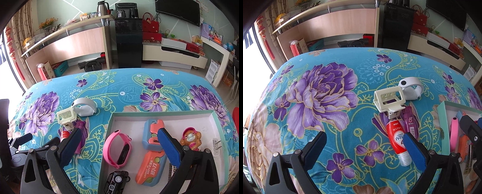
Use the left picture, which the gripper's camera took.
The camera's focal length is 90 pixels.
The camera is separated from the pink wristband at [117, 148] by 162 mm.
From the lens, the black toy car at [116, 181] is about 97 mm away.
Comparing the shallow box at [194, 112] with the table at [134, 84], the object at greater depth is the table.
